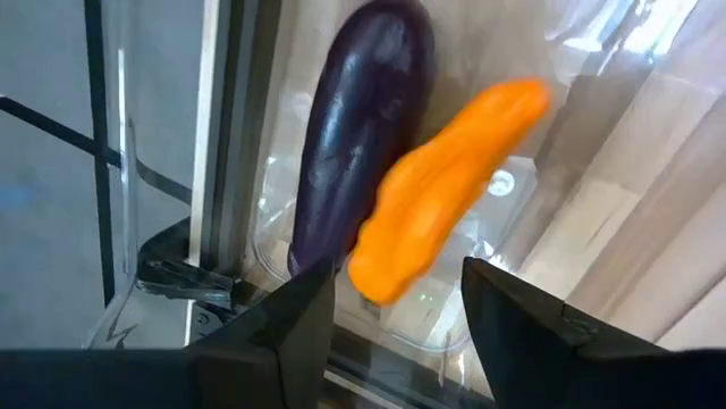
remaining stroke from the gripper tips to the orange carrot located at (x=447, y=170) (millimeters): 40
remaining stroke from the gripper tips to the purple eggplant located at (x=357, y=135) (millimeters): 49
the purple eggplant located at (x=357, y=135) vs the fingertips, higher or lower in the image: higher
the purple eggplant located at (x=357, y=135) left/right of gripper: left
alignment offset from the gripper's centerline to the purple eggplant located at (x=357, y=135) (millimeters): left 14 and up 33
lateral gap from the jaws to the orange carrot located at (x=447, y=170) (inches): right 0.8
